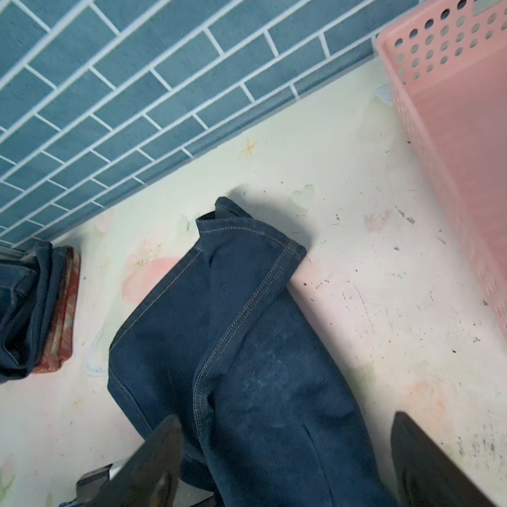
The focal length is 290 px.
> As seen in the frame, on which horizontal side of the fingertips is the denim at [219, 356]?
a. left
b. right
a
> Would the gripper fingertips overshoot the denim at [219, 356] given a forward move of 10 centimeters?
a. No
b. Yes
a
